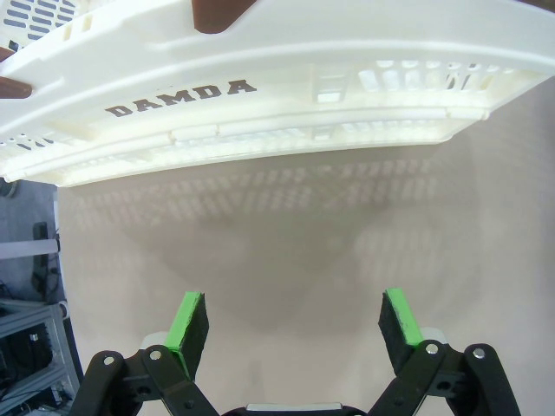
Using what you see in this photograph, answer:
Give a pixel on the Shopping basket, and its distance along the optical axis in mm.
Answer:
(260, 113), 159 mm

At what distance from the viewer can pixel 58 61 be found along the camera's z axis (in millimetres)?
74

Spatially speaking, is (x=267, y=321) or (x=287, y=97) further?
(x=267, y=321)

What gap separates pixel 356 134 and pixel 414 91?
8.4 centimetres

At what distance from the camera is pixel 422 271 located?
24.2 cm

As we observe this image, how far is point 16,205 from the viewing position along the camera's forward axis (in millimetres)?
1239

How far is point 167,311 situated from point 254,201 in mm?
126

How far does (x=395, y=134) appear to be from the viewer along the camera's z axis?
227 millimetres

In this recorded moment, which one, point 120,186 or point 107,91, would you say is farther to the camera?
point 120,186

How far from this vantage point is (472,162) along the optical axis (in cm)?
23.9

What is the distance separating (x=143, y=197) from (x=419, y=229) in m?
0.241

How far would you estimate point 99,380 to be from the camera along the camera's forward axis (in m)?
0.076

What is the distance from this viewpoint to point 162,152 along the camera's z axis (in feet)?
0.729

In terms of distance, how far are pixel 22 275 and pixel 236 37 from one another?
177.2cm

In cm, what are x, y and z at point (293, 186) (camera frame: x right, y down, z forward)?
(1.4, -2.1, 25.4)

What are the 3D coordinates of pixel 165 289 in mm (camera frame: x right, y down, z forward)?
(-99, 67, 263)

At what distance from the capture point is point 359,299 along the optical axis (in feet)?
0.810

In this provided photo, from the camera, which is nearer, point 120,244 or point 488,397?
point 488,397
